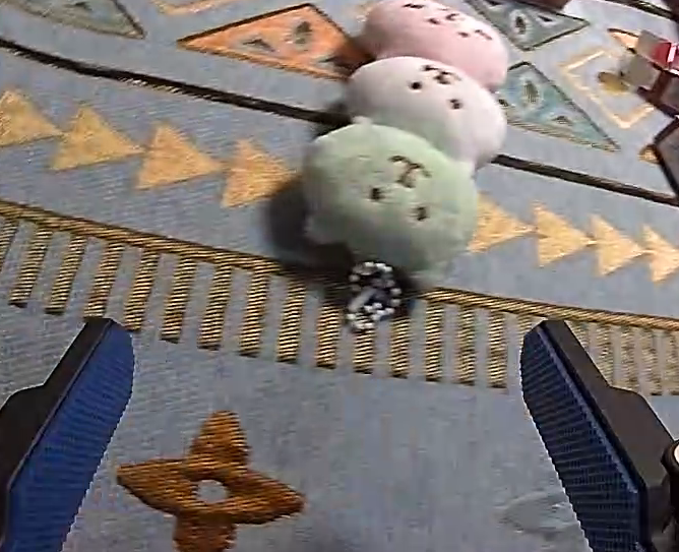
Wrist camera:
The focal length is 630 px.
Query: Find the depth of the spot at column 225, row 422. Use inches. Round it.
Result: 6 in.
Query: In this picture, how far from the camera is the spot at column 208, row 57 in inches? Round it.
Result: 8 in.
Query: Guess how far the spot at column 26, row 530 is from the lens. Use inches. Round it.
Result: 3 in.
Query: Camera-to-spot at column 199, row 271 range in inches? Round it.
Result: 7 in.
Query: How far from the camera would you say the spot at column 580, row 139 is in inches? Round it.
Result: 10 in.
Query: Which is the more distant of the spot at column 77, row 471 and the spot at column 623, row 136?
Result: The spot at column 623, row 136.
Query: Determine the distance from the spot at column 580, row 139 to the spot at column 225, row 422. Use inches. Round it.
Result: 7 in.
